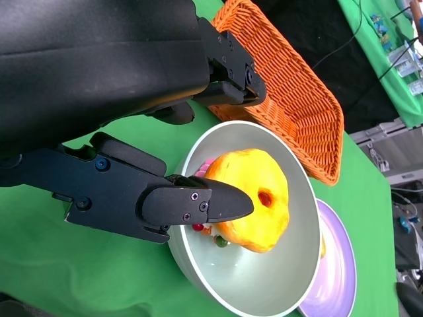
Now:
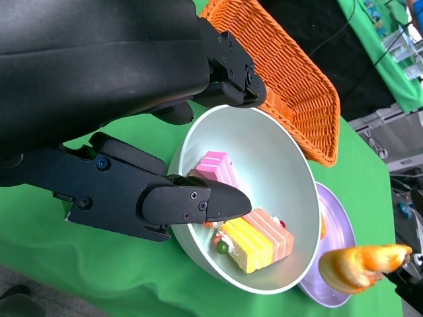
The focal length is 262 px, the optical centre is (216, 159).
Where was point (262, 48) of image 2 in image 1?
[267, 61]
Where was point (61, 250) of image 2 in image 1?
[54, 268]
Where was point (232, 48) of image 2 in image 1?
on the gripper
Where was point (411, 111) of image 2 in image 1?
[414, 127]
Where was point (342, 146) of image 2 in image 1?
[344, 163]
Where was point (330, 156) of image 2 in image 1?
[332, 174]
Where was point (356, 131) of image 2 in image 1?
[358, 143]
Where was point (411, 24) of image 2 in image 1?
[417, 40]
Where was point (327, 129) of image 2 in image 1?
[330, 146]
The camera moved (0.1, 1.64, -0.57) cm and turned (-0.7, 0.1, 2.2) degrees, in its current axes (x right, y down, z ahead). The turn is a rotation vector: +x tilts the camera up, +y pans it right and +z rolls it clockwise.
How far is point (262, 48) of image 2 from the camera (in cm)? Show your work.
In image 1: (267, 61)
Lens distortion: small
With the camera's turn undone = (267, 61) rotated by (0.7, -0.1, -2.2) degrees = (263, 55)
Disparity in y = 55 − 48 = 7 px, too small to triangulate
Estimated depth ≈ 45.8 cm
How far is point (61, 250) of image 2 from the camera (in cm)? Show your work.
In image 1: (54, 268)
Lens distortion: small
With the camera's turn undone = (54, 268) rotated by (0.7, -0.1, -2.2) degrees = (58, 270)
Disparity in y = 270 − 250 = 20 px
Pixels from centre = 270 − 159 = 111 px
Depth = (focal length × move down − pixels from centre × move ahead) ÷ disparity = (262 × 1.64 − 111 × (-0.57)) ÷ 20 = (429.68 − (-63.27)) ÷ 20 = 492.95 ÷ 20 = 24.6 cm
